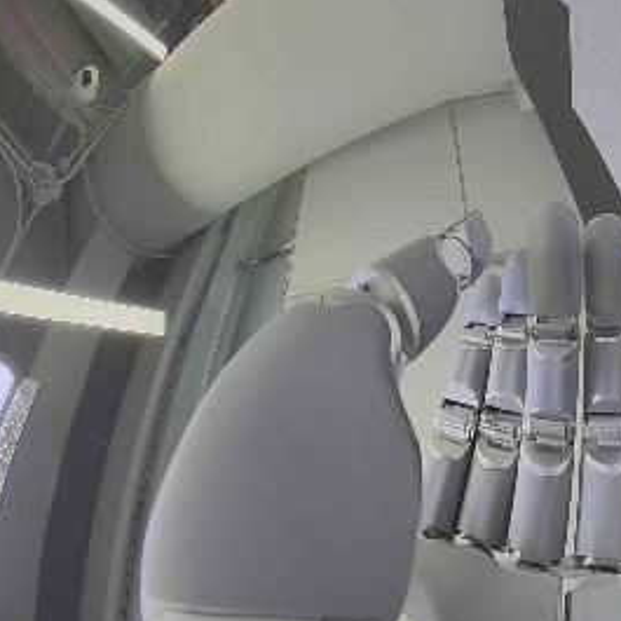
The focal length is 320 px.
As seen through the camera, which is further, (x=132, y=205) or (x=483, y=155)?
(x=132, y=205)

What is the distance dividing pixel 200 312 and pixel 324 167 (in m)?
0.96

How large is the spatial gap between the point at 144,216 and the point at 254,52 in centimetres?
100.8

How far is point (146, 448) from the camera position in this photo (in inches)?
53.92

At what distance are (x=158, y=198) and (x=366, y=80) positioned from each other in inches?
46.17

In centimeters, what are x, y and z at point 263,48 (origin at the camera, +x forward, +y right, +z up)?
(109.2, -21.4, 78.8)

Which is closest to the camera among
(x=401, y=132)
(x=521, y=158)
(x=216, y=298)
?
(x=521, y=158)

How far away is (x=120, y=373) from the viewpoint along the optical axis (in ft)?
5.33

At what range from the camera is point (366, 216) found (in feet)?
4.57

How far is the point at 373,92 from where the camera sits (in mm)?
1148

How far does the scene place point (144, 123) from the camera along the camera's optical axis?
4.530 ft

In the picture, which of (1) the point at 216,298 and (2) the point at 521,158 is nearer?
(2) the point at 521,158

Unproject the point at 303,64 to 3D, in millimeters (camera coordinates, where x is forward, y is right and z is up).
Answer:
(1111, -62, 744)

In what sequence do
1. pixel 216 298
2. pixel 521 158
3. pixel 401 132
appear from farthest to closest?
pixel 216 298 → pixel 401 132 → pixel 521 158

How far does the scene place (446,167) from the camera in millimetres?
1262

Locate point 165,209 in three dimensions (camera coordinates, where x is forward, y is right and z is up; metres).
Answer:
(1.717, -0.820, 0.451)

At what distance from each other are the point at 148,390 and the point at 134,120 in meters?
1.01

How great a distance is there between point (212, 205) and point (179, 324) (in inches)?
21.30

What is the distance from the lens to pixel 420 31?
93.1cm

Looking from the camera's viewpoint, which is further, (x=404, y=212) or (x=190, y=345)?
(x=190, y=345)

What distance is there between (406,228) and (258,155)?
73.2 cm

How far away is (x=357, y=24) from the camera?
3.177 feet

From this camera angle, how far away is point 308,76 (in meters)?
1.14
